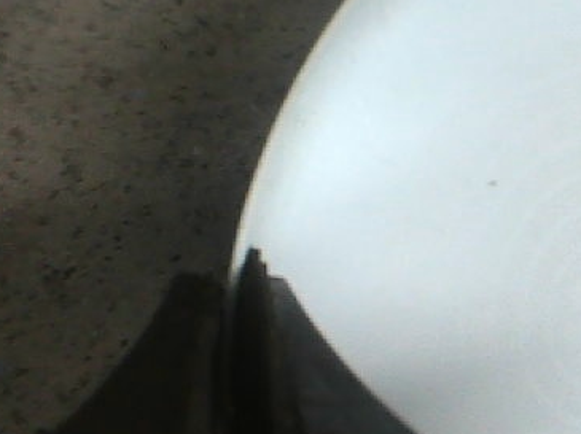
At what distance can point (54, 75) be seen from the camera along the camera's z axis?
0.18m

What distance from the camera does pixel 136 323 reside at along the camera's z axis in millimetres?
189

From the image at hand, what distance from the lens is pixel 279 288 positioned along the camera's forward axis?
11.6 cm

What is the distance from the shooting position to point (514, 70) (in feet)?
0.58

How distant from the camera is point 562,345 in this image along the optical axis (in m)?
0.19

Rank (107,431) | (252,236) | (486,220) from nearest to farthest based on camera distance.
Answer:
1. (107,431)
2. (252,236)
3. (486,220)

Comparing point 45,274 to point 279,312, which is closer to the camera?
point 279,312

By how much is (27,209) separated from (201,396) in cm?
10.9

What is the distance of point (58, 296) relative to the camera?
18.0 centimetres

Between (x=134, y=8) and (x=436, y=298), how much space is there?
104 mm

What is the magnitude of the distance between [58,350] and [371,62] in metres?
0.10

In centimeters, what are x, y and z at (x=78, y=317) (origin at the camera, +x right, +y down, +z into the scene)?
(-5.0, 2.3, 18.2)

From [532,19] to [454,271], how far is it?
0.06 metres

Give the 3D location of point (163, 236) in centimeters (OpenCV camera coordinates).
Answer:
(-3.2, 0.5, 19.4)

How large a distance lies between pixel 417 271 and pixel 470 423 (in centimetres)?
3.7

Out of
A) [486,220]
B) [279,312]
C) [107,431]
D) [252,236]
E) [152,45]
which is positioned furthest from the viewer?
[152,45]

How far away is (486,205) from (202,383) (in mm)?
105

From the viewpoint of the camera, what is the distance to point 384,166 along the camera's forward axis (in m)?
0.17

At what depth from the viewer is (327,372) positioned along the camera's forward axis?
0.301ft

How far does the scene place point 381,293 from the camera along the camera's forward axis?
0.556ft

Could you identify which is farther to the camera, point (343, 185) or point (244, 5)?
point (244, 5)

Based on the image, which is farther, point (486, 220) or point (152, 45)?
point (152, 45)

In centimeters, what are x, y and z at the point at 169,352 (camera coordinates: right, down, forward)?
(-1.5, 1.6, 9.6)
